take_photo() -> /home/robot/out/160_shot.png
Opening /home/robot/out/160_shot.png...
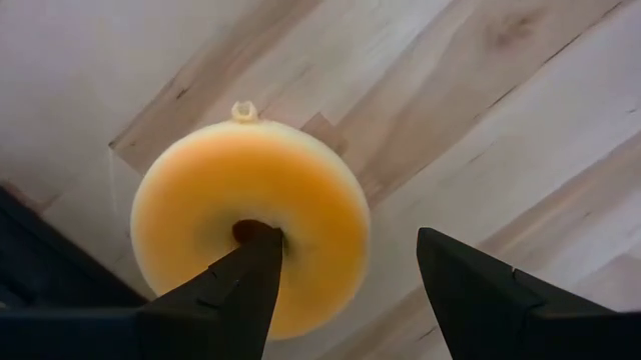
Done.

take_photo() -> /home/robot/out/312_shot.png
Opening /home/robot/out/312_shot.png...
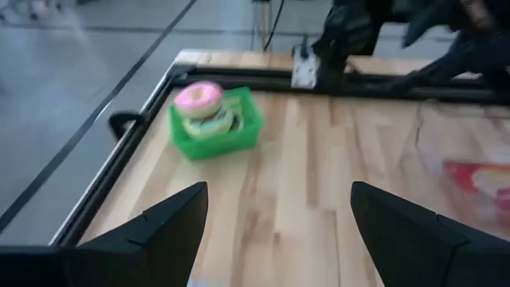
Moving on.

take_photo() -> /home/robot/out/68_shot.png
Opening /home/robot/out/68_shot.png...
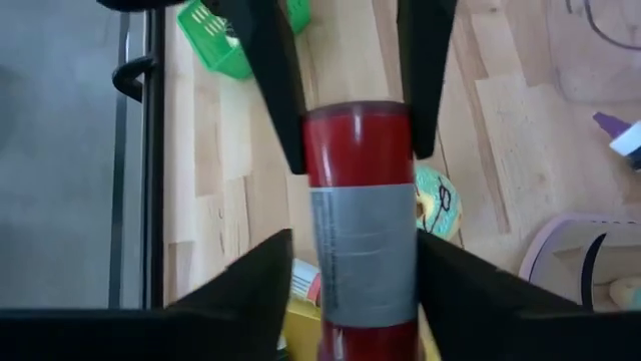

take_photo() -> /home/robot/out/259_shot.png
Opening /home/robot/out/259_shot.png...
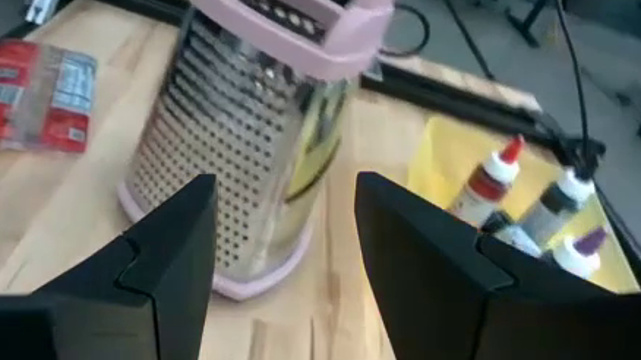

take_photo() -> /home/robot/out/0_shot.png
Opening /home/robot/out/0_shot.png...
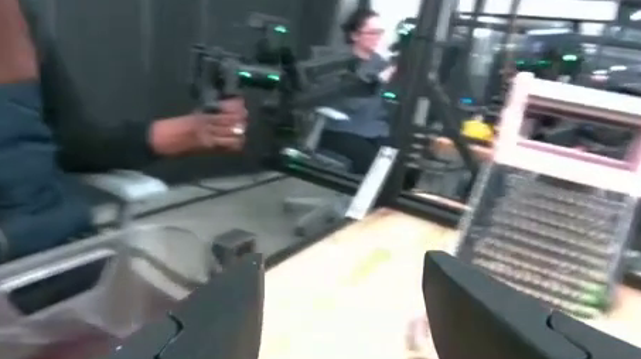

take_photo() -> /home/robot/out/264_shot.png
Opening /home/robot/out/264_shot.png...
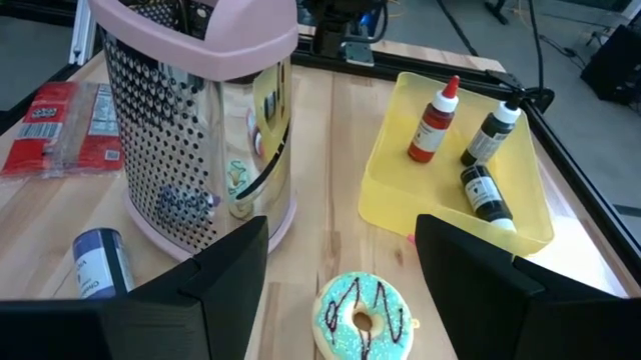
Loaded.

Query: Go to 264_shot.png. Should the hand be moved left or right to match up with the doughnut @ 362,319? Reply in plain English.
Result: I'd say right.
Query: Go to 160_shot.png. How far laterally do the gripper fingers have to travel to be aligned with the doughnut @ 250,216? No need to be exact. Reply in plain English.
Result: Just about 3 cm to the left.
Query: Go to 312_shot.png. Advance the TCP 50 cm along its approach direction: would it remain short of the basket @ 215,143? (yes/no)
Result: no
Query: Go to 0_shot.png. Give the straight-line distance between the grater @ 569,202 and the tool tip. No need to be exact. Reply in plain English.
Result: That's about 30 cm.
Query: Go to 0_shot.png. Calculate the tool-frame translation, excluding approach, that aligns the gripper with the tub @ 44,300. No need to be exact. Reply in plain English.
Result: The move is 17 cm to the left and 10 cm down.
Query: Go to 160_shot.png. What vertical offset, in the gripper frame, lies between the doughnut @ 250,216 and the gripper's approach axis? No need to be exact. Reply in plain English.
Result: It's 1 cm up.
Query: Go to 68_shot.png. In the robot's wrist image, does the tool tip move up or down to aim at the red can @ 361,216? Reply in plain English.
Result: The answer is up.
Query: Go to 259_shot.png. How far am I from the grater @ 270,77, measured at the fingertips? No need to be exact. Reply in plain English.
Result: About 17 cm straight-line.
